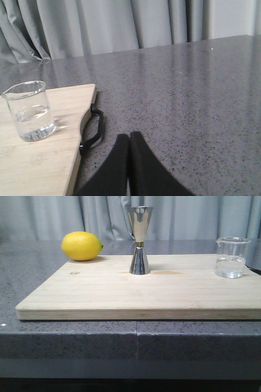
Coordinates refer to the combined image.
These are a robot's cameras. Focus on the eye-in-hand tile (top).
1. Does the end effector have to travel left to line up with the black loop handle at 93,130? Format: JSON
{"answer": true}
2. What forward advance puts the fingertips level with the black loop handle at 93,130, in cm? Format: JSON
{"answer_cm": 17.2}
